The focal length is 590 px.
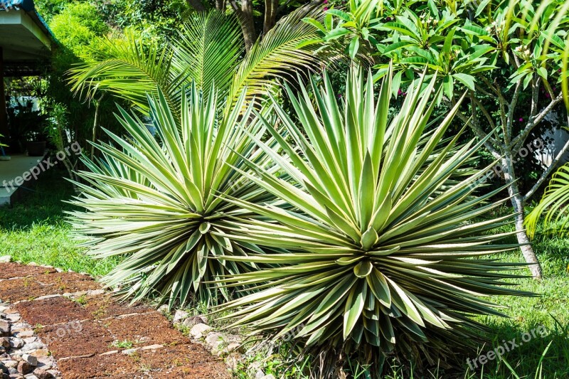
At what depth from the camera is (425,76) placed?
14.6 feet

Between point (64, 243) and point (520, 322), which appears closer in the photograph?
point (520, 322)

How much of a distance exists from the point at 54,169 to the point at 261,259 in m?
10.9

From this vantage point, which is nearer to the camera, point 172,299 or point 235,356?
point 235,356

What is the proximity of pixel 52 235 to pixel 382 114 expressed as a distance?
217 inches

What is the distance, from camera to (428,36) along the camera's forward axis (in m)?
4.38

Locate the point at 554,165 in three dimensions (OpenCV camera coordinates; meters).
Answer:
(2.50, -0.22, 5.47)

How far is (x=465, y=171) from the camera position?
5.47 metres

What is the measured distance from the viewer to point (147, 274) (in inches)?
190

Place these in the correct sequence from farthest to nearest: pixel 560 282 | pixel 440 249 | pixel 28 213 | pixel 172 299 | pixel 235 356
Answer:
1. pixel 28 213
2. pixel 560 282
3. pixel 172 299
4. pixel 235 356
5. pixel 440 249

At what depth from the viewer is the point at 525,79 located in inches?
172

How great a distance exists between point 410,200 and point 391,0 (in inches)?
115

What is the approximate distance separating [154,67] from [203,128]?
1.84 meters

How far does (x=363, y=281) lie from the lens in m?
3.06

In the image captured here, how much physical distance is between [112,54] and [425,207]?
14.0 feet

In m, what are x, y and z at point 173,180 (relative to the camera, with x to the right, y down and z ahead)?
(-0.86, -0.07, 4.56)

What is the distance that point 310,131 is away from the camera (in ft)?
10.9

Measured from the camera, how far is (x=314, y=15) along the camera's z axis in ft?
23.2

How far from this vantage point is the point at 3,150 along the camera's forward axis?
1340 centimetres

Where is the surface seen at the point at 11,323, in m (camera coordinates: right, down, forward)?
(-1.95, 0.96, 4.23)

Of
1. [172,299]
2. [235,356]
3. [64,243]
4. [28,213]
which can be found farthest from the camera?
[28,213]

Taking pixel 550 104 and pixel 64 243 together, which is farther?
pixel 64 243

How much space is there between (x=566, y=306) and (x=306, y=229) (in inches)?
102
